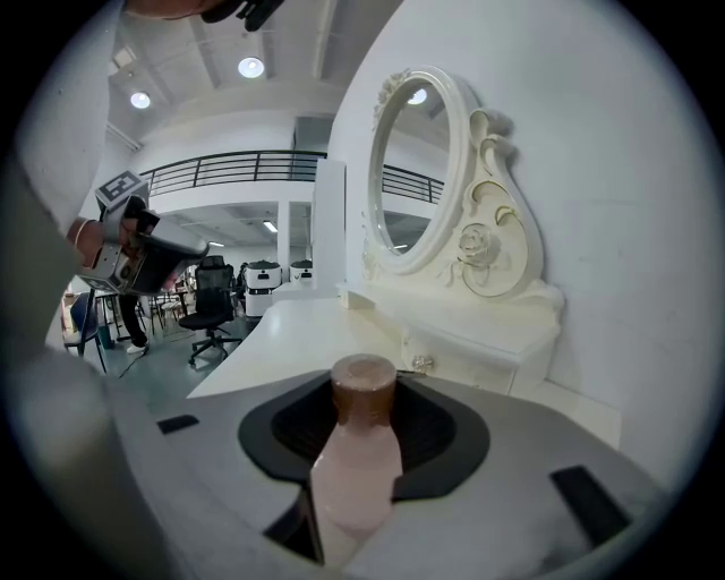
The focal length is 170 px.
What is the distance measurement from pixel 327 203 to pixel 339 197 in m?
0.113

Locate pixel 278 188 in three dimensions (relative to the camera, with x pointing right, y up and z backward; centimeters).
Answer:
(-174.0, 200.3, -297.0)

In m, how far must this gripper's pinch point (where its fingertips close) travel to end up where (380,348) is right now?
0.243

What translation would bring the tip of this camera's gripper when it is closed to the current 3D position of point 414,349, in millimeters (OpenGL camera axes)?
(72, -28, -103)

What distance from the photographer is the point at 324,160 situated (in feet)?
4.237

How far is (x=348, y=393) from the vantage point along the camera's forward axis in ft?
0.286

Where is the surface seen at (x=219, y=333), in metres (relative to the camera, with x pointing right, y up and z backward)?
(-1.808, -0.583, -1.718)

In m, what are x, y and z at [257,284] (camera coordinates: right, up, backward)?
(-1.568, 0.032, -2.284)

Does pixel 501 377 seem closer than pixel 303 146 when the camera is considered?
Yes

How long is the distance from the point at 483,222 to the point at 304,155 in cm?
442.8

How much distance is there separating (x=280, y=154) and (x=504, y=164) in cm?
446.6

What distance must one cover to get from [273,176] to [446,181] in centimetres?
408.3

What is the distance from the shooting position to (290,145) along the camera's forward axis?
3034mm

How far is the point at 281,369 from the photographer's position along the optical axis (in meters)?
0.250

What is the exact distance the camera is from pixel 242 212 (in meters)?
3.163

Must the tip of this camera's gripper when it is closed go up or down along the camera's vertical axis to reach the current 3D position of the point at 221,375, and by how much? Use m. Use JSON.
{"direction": "down", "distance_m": 0.088}

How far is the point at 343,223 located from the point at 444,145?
3.805 ft

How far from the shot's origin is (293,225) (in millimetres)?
3942

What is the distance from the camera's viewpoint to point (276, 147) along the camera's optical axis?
2.947 metres

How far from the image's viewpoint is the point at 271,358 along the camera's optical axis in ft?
0.928

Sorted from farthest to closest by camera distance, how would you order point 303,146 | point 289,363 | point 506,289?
point 303,146
point 289,363
point 506,289

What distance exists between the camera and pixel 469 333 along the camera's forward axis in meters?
0.148

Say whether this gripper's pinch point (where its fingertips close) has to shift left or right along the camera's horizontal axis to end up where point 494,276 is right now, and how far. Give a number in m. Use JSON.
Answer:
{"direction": "right", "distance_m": 0.198}

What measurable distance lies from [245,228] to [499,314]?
539.5cm

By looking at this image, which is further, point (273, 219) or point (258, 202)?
point (273, 219)

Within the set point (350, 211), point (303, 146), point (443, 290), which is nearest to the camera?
point (443, 290)
